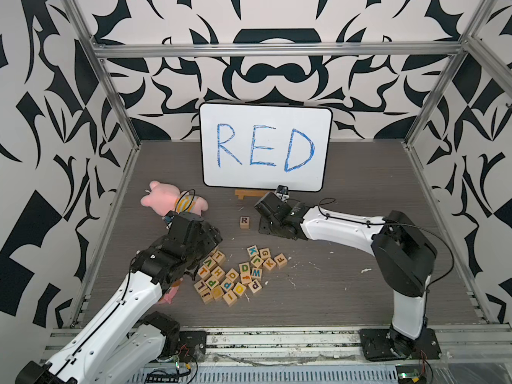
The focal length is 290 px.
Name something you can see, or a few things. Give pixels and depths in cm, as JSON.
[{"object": "whiteboard with RED writing", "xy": [244, 146], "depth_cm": 95.5}, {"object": "wooden block letter F", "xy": [280, 259], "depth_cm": 87.8}, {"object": "wooden block letter D", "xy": [245, 268], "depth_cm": 86.2}, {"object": "wooden block brown K", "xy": [269, 263], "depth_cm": 87.2}, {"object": "wooden block teal K", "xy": [252, 250], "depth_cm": 89.9}, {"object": "wooden block purple P", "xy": [254, 286], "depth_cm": 83.0}]
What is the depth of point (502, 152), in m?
0.811
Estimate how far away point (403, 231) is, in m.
0.539
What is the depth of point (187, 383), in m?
0.700
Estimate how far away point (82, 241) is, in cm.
91.8
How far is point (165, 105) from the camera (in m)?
1.136
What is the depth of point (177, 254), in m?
0.602
